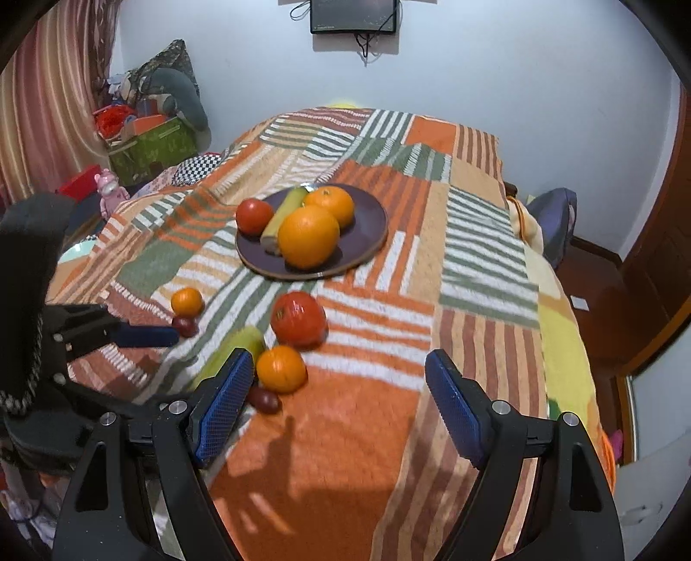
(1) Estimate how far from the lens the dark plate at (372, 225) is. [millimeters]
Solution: 325 millimeters
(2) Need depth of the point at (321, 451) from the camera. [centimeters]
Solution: 15.9 centimeters
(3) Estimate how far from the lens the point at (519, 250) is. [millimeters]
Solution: 320 millimeters
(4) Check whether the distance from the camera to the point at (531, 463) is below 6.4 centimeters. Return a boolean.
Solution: False
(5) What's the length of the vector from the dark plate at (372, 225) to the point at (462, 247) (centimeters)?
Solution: 12.0 centimeters
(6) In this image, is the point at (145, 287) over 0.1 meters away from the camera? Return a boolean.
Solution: True
